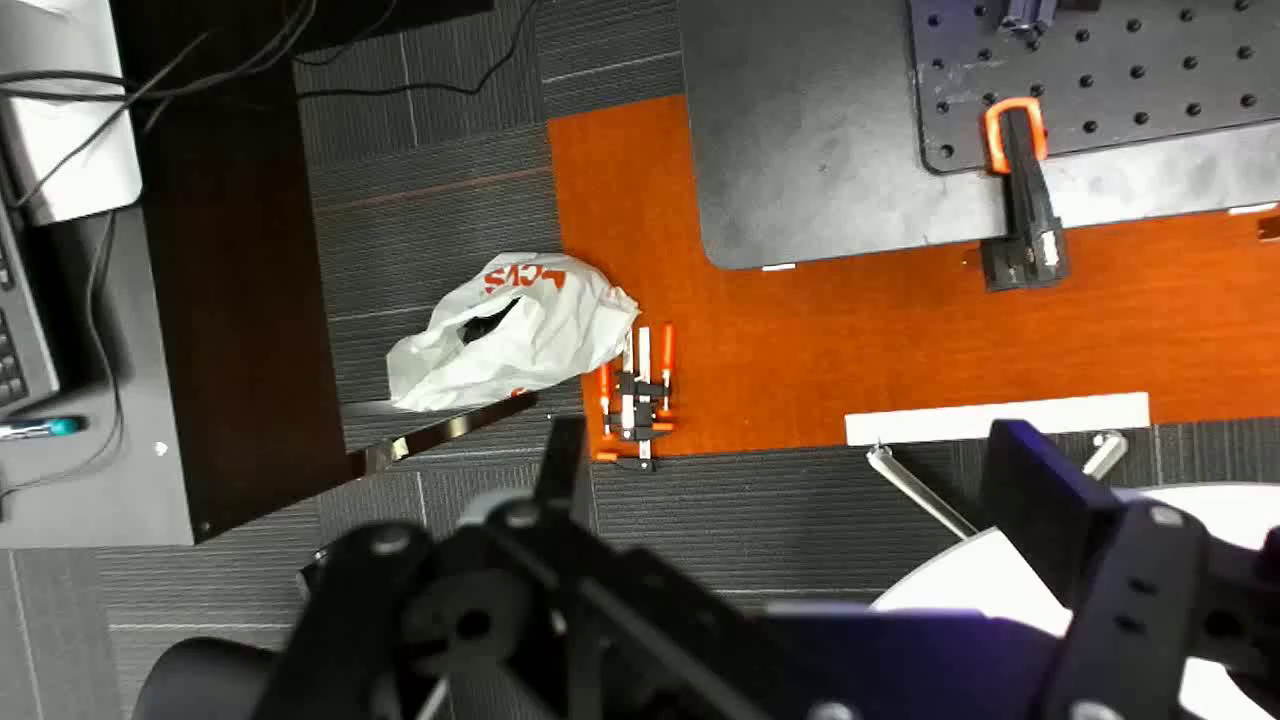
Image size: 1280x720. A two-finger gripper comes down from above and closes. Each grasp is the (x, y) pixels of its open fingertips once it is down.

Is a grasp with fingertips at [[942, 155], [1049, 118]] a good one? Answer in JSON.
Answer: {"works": false, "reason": "slips"}

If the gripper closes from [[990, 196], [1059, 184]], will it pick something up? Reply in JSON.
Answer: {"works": true}

